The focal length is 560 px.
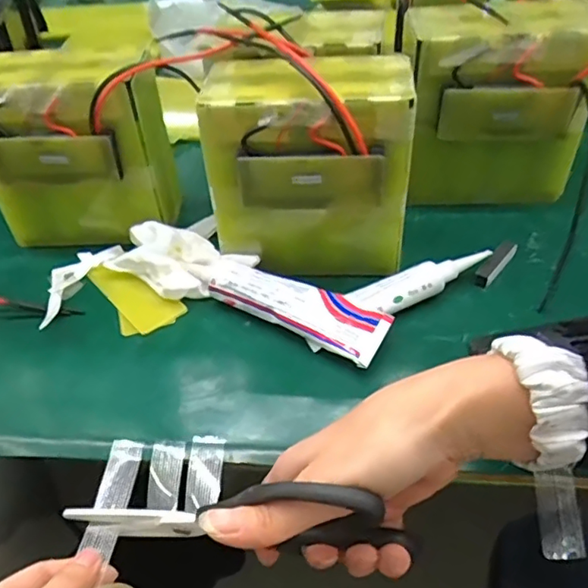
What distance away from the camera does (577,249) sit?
454 millimetres

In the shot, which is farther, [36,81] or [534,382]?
[36,81]

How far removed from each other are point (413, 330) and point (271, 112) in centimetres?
17.6

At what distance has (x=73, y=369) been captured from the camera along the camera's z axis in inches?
16.68

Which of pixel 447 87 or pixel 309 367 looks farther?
pixel 447 87

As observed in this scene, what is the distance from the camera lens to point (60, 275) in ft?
1.524

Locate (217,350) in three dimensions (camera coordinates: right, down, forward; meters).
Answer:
(-0.055, 0.041, 0.399)

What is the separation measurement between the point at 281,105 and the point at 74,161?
173 millimetres

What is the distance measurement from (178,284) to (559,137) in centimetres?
31.6

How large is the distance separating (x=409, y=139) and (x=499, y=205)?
17.0cm

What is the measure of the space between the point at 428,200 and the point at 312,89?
0.631 feet

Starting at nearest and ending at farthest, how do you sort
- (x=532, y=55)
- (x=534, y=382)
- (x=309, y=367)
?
1. (x=534, y=382)
2. (x=309, y=367)
3. (x=532, y=55)

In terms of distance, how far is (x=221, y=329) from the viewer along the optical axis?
1.349ft

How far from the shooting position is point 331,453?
232 millimetres

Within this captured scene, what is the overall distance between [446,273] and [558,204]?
0.531 ft

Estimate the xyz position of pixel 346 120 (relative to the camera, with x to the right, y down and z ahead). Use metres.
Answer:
(0.032, -0.107, 0.352)

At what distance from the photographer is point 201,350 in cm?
39.8

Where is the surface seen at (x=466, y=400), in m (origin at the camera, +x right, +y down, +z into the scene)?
(0.069, 0.043, 0.226)

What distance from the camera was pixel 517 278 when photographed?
1.433 ft

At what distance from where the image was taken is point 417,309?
0.413 meters

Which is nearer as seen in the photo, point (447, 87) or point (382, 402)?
point (382, 402)

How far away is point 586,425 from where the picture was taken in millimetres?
225

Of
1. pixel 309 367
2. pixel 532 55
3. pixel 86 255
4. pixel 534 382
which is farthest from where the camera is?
pixel 86 255
